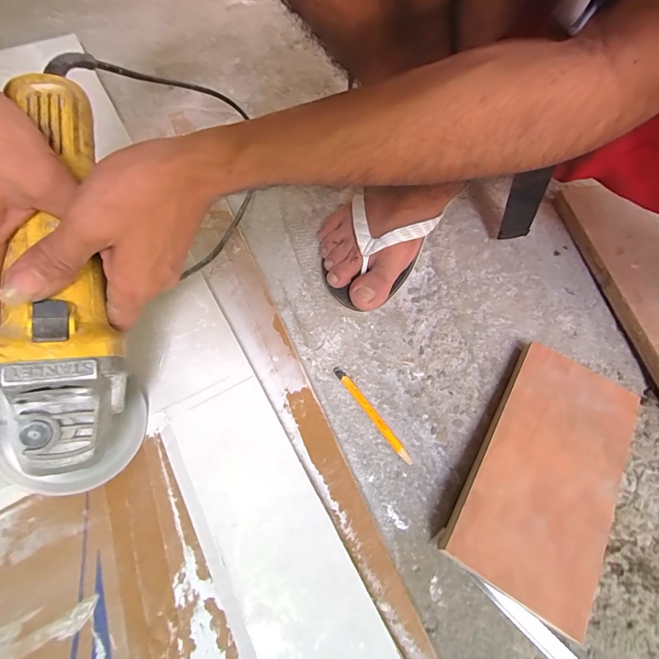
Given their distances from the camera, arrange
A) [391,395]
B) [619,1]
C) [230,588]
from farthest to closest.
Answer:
[391,395] → [230,588] → [619,1]

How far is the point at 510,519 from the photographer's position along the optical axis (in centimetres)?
28.6

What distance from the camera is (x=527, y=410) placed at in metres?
0.324

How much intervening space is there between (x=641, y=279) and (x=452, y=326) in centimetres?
19.7

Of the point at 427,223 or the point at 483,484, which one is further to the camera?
the point at 427,223

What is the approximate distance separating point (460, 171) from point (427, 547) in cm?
27.2

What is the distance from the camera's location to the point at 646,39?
180mm

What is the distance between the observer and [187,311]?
374mm

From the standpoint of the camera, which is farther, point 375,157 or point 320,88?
point 320,88

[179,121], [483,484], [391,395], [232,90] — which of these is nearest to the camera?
[483,484]

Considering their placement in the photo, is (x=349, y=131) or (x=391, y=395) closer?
(x=349, y=131)

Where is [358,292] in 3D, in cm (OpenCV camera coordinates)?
(2.8, -3.6, 37.9)

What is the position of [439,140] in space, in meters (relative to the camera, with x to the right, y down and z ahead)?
(0.061, -0.106, 0.217)

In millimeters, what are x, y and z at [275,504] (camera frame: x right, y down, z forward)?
(-40, 131, 291)

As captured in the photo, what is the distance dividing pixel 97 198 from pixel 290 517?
0.243 meters

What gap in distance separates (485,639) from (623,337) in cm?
30.1

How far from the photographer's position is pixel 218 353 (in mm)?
352

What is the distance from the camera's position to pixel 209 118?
1.891ft

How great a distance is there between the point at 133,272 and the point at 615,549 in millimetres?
400

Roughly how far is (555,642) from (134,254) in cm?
37.7

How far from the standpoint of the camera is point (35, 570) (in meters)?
0.280

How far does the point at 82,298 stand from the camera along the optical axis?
0.808 ft

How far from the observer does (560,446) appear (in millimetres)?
312
